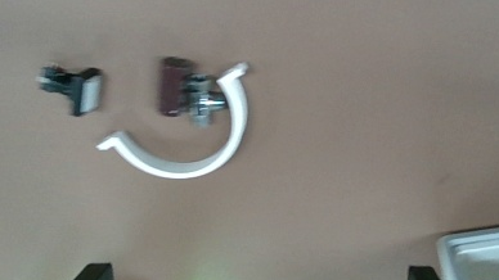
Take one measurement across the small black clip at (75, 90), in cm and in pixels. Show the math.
Physical size ≈ 6.6 cm
Edges: (40, 88), (100, 93)
Size in pixels = √((100 - 40)² + (93 - 88)²) = 60 px
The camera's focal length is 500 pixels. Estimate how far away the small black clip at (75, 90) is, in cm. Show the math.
Depth = focal length · physical size / size in pixels = 500 · 6.6 / 60 = 55.0 cm
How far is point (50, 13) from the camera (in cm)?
53.9
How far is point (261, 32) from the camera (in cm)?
53.1
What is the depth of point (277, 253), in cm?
65.0
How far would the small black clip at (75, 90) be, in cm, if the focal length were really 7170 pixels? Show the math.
Depth = focal length · physical size / size in pixels = 7170 · 6.6 / 60 = 788.7 cm
